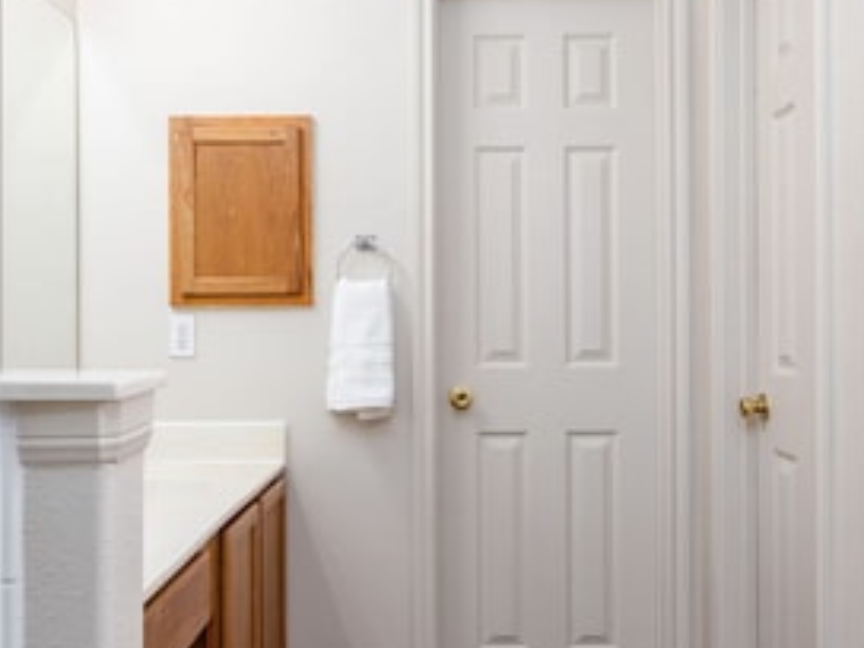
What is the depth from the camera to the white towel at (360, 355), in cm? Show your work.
Opposite edges: (362, 276), (362, 417)
Actual size across the view ≈ 36.0 cm
Size in the image = 417 - 276 = 141 px
Focal length ≈ 1090 px
Depth = focal length · actual size / size in the image = 1090 · 36.0 / 141 = 278.3 cm
